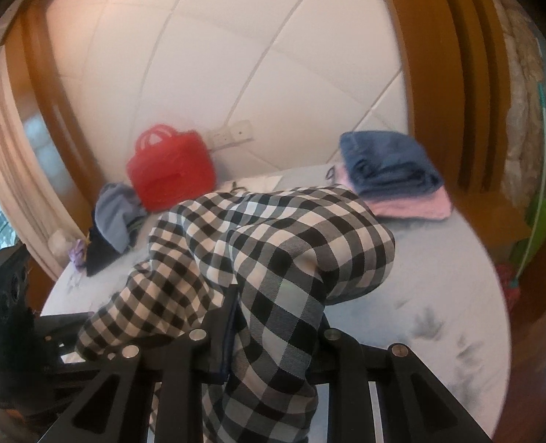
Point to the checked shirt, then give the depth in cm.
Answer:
(280, 246), 8.6 cm

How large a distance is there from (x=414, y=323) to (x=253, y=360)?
13.04 inches

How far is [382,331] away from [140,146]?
88.0 cm

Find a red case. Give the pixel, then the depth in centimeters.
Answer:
[170, 168], 64.4 centimeters

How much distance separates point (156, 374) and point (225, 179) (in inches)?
38.13

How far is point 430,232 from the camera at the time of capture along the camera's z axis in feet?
1.318

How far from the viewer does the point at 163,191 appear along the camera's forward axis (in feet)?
2.298

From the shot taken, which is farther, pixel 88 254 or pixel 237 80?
pixel 237 80

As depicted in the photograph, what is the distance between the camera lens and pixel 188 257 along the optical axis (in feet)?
0.540

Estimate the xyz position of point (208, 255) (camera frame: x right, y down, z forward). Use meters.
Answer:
(-0.045, 0.024, 0.151)

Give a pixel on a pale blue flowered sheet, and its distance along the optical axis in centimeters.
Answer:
(434, 296), 29.7 centimeters

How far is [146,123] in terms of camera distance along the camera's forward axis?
0.826 metres

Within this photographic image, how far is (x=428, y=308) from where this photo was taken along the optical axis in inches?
11.29

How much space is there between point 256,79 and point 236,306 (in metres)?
0.834

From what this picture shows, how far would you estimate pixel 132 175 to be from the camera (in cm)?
66.1

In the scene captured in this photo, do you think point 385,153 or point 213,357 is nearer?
point 213,357

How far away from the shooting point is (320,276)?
0.081 meters

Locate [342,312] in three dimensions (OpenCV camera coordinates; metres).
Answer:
(0.117, 0.150, 0.339)

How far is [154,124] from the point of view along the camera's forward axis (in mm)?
830
